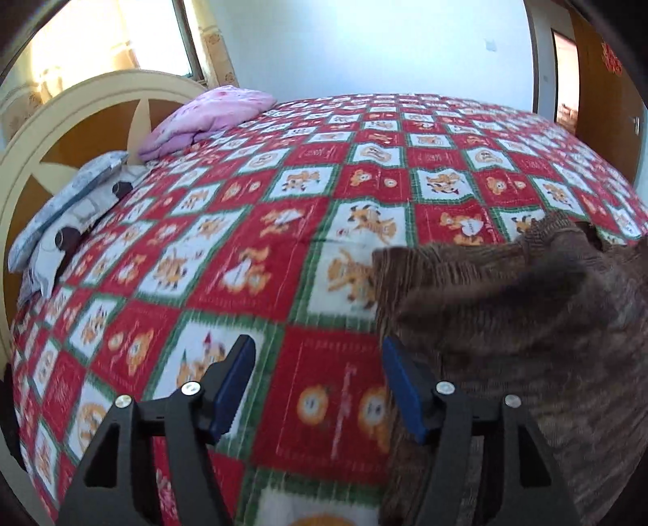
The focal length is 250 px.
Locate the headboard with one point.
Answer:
[73, 121]

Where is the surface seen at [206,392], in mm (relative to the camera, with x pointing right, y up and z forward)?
(-37, -39, 71)

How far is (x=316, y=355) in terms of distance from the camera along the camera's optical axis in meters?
0.15

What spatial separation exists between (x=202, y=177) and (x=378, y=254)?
1.346 ft

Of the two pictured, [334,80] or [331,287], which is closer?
[331,287]

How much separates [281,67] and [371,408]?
2.22m

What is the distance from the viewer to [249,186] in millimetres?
337

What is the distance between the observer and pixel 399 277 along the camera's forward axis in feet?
0.50

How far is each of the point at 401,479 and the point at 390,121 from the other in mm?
625

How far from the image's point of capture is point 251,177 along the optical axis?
14.06 inches

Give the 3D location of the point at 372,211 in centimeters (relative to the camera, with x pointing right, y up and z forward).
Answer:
(5.7, 6.6, 24.4)

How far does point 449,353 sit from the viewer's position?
0.12m

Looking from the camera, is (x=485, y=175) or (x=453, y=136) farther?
(x=453, y=136)

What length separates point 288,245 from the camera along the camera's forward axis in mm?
221

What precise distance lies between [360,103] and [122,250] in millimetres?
829

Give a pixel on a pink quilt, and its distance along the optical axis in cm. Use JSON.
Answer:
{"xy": [207, 117], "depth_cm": 71.8}

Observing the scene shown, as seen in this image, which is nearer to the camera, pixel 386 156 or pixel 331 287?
pixel 331 287

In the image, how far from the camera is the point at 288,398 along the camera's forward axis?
0.421 feet

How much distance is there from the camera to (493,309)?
13.3cm
